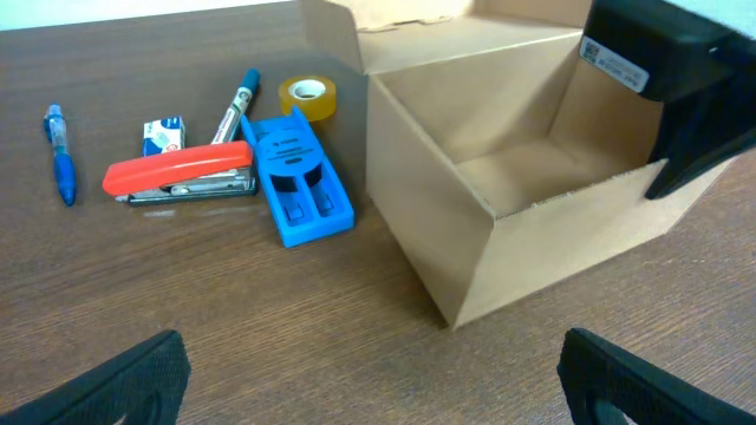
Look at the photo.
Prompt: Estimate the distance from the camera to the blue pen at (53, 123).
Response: 326 mm

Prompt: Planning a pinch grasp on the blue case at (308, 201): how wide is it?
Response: 53 mm

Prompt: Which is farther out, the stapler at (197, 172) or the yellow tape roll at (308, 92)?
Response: The yellow tape roll

